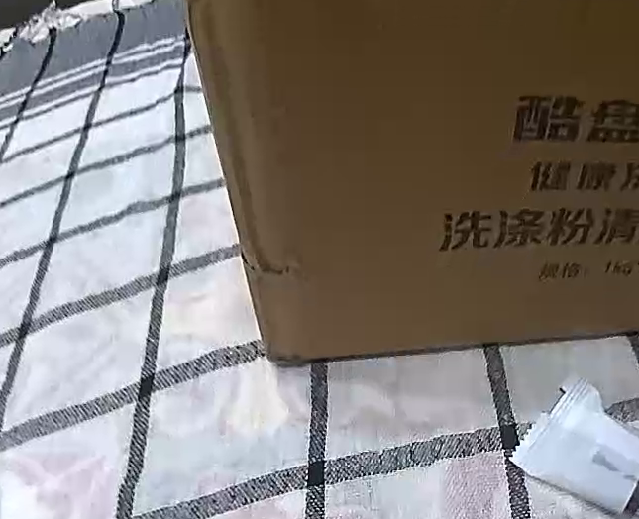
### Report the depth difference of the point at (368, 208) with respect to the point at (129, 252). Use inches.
Around -3.9 inches, I think.

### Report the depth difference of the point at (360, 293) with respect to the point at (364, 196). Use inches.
Around 1.0 inches, I think.

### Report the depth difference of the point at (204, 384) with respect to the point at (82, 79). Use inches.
Around -8.0 inches, I think.

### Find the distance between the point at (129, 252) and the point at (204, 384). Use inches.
I'd say 3.2 inches.

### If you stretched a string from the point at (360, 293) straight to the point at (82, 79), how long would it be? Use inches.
About 12.6 inches.

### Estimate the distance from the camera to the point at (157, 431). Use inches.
Around 7.2 inches.

